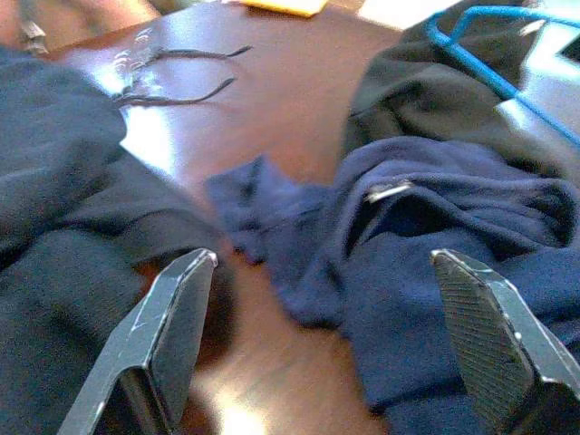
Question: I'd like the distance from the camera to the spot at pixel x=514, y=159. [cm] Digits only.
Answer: 26.4

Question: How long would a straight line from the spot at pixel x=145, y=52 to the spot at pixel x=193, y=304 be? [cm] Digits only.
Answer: 48.8

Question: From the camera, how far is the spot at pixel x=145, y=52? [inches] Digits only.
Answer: 18.9

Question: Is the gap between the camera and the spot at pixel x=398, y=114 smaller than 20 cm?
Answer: no

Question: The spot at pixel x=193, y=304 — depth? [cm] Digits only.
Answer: 9.2

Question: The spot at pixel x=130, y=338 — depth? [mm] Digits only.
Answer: 71

